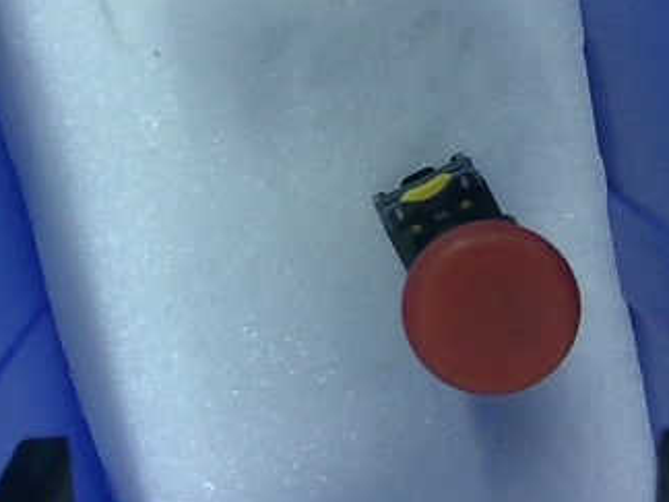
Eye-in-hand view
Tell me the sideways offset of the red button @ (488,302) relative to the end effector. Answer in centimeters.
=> I'd say 3.1 cm to the right.
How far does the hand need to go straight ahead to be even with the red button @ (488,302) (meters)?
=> Around 0.044 m forward.
